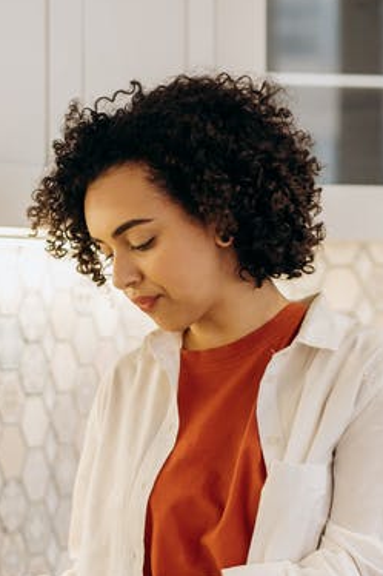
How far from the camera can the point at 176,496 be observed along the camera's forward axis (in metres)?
1.83

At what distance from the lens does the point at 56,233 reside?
202 centimetres

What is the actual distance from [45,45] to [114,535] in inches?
27.0

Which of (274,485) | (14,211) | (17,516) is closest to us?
(274,485)

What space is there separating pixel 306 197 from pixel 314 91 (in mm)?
783

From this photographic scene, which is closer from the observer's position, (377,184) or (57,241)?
(57,241)

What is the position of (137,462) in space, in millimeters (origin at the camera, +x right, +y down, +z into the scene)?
(-63, 205, 1883)

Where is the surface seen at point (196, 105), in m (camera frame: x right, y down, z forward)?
(0.01, -0.21, 1.88)

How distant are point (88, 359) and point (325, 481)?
1.09 m

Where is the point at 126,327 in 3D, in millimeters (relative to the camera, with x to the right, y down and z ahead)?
(-117, 71, 2908)

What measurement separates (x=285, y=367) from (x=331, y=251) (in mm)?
1274

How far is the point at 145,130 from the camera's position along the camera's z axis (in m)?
1.86

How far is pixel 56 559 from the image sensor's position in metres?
2.72

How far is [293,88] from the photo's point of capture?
267 centimetres

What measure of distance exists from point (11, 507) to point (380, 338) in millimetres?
972

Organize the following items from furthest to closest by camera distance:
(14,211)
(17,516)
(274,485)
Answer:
(17,516) > (14,211) > (274,485)

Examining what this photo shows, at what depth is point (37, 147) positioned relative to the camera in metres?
2.15

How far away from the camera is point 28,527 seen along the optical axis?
2.65 m

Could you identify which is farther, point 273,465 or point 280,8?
point 280,8

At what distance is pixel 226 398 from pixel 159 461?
108mm

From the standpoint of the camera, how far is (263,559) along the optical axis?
1730mm

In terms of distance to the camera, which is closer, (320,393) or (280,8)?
(320,393)

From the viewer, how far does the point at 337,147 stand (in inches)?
106
